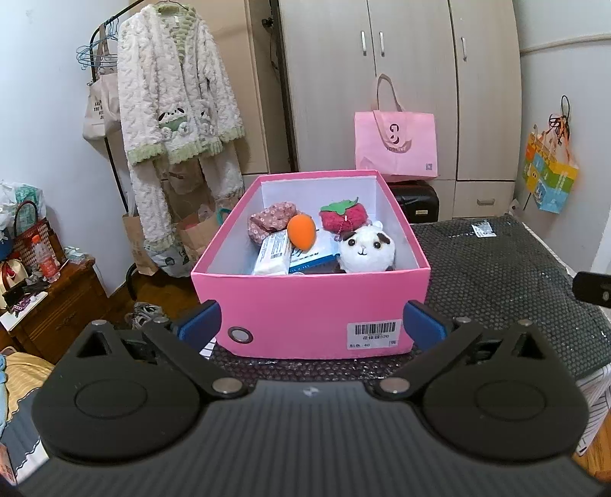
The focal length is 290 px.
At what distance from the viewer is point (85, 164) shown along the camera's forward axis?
1.07 m

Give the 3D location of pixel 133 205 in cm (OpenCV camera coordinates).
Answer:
(-92.5, -15.7, 129.5)

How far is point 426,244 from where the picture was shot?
448 millimetres

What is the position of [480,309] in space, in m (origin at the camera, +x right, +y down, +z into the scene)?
(0.217, 0.092, 0.303)

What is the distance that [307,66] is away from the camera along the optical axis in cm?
99.8

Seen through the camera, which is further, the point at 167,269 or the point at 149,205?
the point at 167,269

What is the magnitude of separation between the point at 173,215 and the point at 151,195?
26.62 inches

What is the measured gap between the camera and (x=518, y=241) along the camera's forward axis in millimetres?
417

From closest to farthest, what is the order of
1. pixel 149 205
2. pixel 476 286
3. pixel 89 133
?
1. pixel 476 286
2. pixel 149 205
3. pixel 89 133

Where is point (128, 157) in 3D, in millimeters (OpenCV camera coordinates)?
(-578, -250, 760)

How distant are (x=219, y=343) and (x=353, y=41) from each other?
3.693 ft

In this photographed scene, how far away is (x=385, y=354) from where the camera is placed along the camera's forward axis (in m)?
0.26

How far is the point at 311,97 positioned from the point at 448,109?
1.901 ft

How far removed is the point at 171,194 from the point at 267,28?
102.7 cm

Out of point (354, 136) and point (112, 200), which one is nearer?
point (354, 136)

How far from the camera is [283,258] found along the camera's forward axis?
0.36m

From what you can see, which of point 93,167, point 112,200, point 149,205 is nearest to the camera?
point 149,205

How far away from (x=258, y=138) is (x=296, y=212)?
3.206 ft

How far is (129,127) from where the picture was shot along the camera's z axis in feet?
2.40

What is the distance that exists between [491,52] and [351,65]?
64.2 centimetres

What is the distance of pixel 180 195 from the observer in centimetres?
143.1

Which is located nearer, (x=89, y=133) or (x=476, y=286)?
(x=476, y=286)

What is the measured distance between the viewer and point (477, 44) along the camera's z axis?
2.757ft
